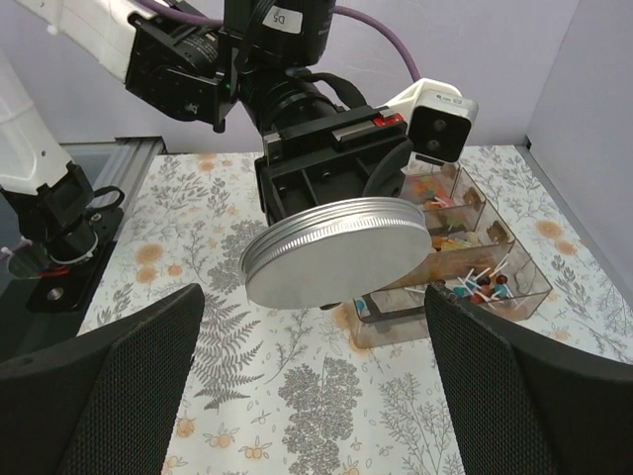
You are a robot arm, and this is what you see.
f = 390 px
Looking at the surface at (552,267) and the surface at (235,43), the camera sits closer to the surface at (235,43).
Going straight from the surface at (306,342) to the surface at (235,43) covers 329 mm.
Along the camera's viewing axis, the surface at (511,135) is 795 mm out.
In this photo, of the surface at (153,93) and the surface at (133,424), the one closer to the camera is the surface at (133,424).
